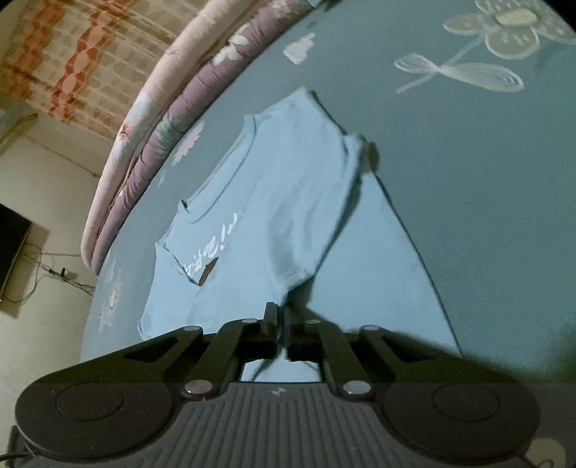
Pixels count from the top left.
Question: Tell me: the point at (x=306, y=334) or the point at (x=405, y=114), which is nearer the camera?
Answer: The point at (x=306, y=334)

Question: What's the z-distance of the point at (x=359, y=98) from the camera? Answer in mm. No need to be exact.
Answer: 206 millimetres

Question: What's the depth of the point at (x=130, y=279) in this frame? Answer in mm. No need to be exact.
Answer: 534 millimetres

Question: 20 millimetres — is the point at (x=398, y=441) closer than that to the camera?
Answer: No

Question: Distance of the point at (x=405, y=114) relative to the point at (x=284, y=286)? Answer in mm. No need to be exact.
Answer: 150 millimetres

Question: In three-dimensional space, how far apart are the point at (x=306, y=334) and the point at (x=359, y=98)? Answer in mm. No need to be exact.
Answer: 209 millimetres

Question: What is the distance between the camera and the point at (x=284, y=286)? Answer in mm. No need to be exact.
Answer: 168 millimetres

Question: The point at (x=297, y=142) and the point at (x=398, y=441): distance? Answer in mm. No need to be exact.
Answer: 233 millimetres

